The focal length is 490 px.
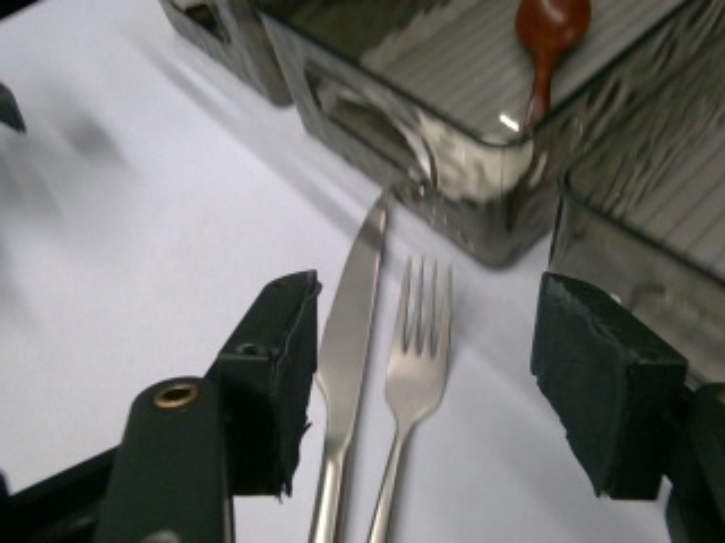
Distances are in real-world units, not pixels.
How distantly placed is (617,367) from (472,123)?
21.5 cm

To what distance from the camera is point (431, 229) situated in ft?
0.750

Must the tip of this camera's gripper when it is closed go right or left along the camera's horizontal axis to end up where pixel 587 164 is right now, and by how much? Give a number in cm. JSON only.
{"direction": "right", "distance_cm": 5.6}

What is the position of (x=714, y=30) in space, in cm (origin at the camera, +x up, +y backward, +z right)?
(9.5, -18.8, 13.9)

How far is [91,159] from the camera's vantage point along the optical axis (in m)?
0.313

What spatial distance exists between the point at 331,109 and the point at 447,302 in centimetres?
10.7

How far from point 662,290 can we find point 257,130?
23.6 cm

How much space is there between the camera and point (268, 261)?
24.0cm

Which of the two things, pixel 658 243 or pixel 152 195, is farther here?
pixel 152 195

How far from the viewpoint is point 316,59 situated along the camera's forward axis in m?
0.208

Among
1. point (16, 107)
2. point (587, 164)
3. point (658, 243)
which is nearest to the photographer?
point (658, 243)

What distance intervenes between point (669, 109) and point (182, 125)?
266 millimetres

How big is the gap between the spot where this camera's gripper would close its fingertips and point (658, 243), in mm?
66

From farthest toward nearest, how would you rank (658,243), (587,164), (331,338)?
(331,338)
(587,164)
(658,243)

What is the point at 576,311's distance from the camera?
83 mm

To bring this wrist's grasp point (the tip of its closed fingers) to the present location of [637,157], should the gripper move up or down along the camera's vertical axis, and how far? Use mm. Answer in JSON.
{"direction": "up", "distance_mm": 49}

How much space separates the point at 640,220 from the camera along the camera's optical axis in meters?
0.210

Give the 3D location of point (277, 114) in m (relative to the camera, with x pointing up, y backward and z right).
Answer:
(0.095, -0.299, -0.051)

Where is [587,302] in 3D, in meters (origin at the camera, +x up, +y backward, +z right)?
(-0.005, -0.084, 0.039)

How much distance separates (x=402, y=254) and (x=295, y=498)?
11.0 centimetres

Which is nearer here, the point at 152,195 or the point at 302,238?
the point at 302,238

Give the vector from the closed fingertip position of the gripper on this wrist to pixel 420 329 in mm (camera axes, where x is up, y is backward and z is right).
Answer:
(-17, -92, 12)

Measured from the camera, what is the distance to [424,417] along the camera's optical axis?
7.28 inches

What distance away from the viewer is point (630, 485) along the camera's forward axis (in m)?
0.071

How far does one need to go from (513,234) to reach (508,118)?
0.308 ft

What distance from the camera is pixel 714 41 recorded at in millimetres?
178

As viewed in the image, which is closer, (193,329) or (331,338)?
(331,338)
